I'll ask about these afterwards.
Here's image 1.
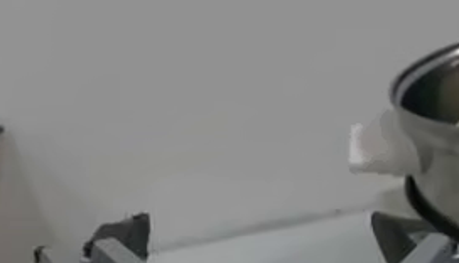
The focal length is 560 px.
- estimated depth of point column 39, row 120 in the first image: 73.7 cm
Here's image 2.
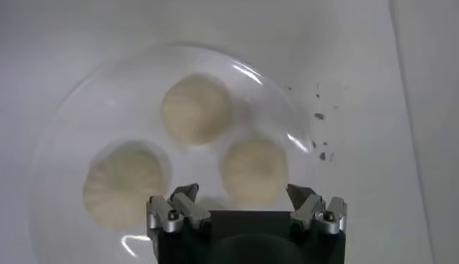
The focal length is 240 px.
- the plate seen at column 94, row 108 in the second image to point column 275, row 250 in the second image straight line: 24.8 cm
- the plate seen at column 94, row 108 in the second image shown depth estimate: 26.8 cm
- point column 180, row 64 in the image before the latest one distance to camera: 69.1 cm
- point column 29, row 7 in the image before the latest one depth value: 69.5 cm
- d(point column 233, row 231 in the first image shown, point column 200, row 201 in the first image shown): 6.0 cm
